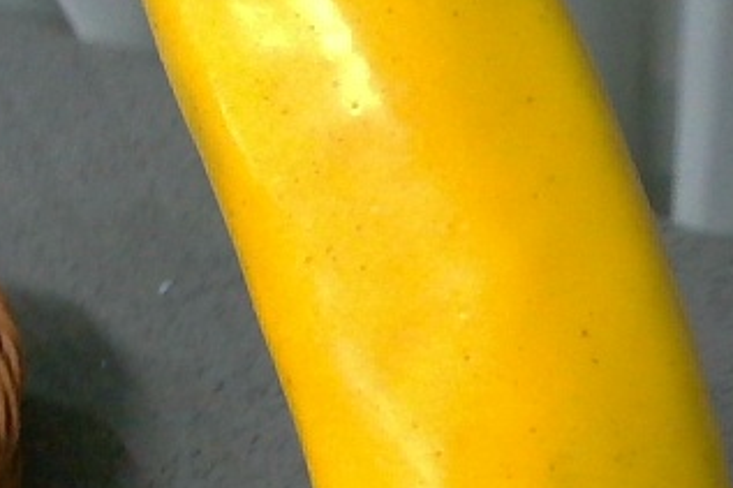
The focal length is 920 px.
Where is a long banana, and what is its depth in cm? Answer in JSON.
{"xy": [403, 126], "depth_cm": 7.3}
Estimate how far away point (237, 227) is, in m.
0.082
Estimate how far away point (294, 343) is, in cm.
7.7
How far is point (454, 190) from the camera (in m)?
0.072
